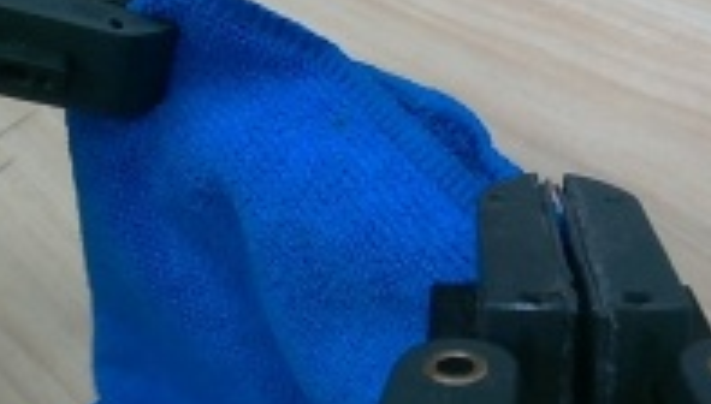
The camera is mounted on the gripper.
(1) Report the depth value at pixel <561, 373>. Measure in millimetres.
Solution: 76
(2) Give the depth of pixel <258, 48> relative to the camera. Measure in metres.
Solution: 0.163
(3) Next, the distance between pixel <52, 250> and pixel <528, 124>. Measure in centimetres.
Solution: 18.6
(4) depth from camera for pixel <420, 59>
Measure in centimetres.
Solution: 33.6
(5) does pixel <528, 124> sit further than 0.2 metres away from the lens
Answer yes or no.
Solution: Yes.
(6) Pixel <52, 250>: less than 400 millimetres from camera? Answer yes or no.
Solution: Yes.
